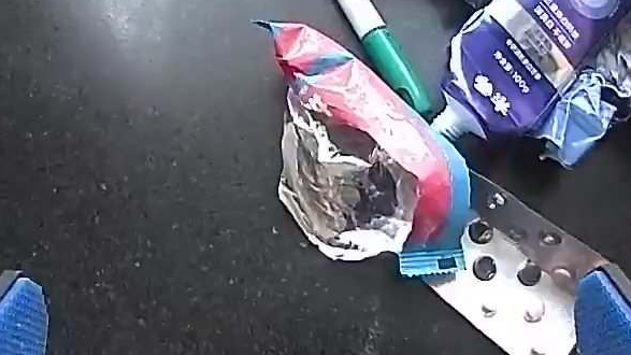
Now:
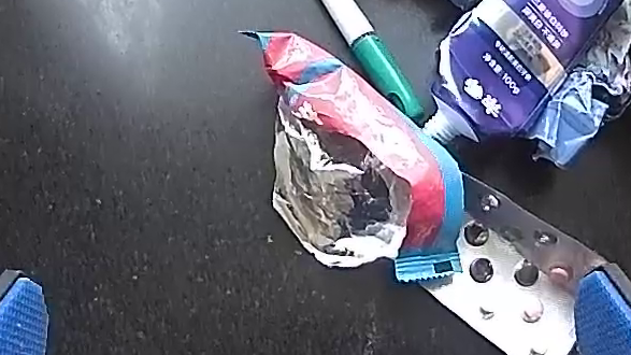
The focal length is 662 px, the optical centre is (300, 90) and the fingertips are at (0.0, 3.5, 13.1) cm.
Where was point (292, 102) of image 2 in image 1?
[302, 93]
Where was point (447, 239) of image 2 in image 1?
[452, 235]
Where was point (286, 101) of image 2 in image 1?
[296, 92]
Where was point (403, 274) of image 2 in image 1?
[407, 269]
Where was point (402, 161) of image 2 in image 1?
[410, 156]
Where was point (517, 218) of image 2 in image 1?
[522, 217]
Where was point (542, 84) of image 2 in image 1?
[551, 84]
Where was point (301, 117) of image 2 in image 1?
[310, 108]
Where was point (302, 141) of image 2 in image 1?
[311, 133]
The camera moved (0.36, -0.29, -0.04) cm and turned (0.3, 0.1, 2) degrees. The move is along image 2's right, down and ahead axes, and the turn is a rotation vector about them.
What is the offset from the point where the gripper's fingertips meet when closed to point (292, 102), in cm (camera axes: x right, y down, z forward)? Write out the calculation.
Same point in image 1: (302, 93)
Lens distortion: small
Corrected for the turn = (302, 93) rotated by (-0.3, -0.1, -2) degrees = (301, 96)
Shift in x = 301 - 292 = 9 px, too small to triangulate
Depth by eye ~ 27.2 cm
Right of the camera = (x - centre x) * depth / focal length = (292 - 300) * 27.2 / 662 = -0.3 cm
Down from the camera = (y - centre y) * depth / focal length = (102 - 90) * 27.2 / 662 = 0.5 cm
From the fingertips = (right, down, depth) - fingertips = (-0.3, 0.5, 27.2) - (0.0, 3.5, 13.1) = (-0.3, -3.0, 14.1) cm
Would closing now pinch that exact spot? no
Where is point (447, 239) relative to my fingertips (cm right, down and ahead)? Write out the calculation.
Same point in image 1: (452, 235)
Lens distortion: small
Corrected for the turn = (452, 235) rotated by (-0.3, -0.1, -2) degrees = (456, 233)
Shift in x = 456 - 447 = 9 px, too small to triangulate
Depth by eye ~ 26.1 cm
Right of the camera ~ 6.0 cm
Down from the camera ~ 6.1 cm
From the fingertips = (right, down, depth) - fingertips = (6.0, 6.1, 26.1) - (0.0, 3.5, 13.1) = (6.0, 2.6, 13.0) cm
Would closing now pinch that exact spot? no
